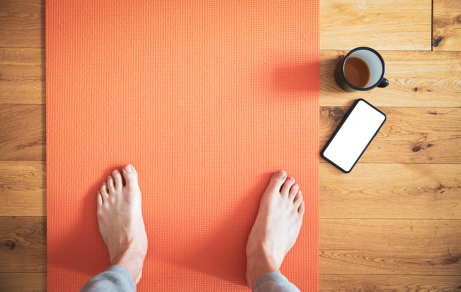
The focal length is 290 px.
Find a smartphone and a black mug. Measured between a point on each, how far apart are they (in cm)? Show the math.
Smartphone: pixel (353, 135), depth ≈ 62.5 cm
Black mug: pixel (372, 67), depth ≈ 57.4 cm
Difference across the image ≈ 13.1 cm
Depth difference = 62.5 - 57.4 = 5.1 cm
Straight-line distance = √(difference across the image² + depth difference²) = √(13.1² + 5.1²) = 14.1 cm
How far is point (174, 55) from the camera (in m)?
0.626
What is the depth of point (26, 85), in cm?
62.2
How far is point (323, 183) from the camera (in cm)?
63.8
